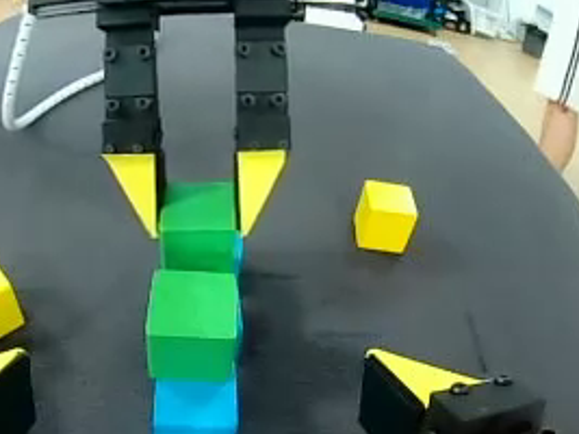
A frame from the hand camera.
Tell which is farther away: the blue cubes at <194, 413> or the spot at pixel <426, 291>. The spot at pixel <426, 291>.
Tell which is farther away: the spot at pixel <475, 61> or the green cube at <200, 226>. The spot at pixel <475, 61>.
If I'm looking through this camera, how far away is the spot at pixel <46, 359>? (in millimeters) 181 mm.
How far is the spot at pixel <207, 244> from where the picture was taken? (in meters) 0.179 m.
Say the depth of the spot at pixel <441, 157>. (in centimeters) 38.4 cm.
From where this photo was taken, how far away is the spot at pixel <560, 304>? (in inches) 10.3 in.
